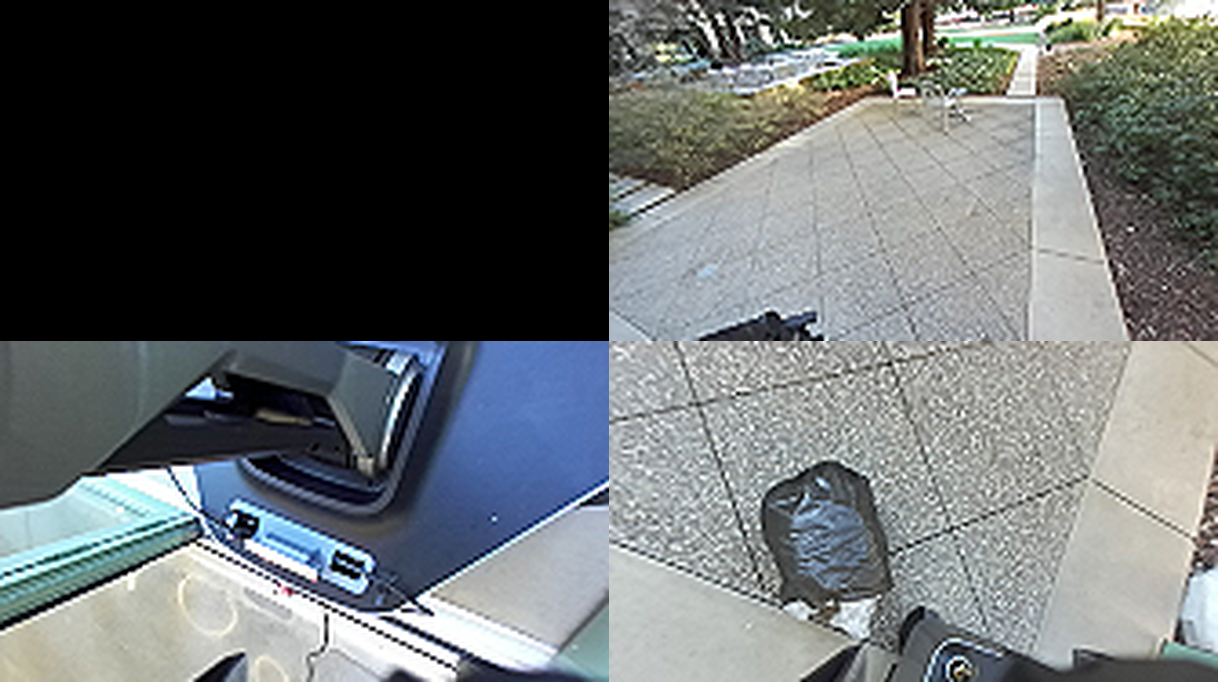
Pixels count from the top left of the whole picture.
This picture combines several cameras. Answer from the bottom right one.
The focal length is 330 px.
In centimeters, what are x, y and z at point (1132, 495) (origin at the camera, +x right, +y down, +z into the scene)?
(81.2, -6.1, 121.6)

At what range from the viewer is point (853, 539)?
2.342 ft

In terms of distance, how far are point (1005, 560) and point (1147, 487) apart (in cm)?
65.2

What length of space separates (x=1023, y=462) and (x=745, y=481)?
2.864ft

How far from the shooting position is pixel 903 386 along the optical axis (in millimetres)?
1055

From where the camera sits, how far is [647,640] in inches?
31.14

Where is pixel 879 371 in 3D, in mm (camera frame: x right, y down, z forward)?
(-109, -442, 1039)

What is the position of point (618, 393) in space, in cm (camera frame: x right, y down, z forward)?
(-75.8, -30.3, 84.3)

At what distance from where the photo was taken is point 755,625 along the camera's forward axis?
854 millimetres

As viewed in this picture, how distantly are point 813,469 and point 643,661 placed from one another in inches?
24.37

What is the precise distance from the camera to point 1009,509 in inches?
43.39

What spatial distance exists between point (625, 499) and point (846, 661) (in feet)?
3.26

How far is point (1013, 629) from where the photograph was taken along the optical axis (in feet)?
3.41

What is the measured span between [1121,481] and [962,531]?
0.66 m

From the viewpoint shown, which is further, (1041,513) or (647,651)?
(1041,513)

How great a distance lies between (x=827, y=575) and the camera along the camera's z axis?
0.69m

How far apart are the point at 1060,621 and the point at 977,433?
682mm

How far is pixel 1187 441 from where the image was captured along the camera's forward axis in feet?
4.34

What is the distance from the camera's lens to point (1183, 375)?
138.1 centimetres
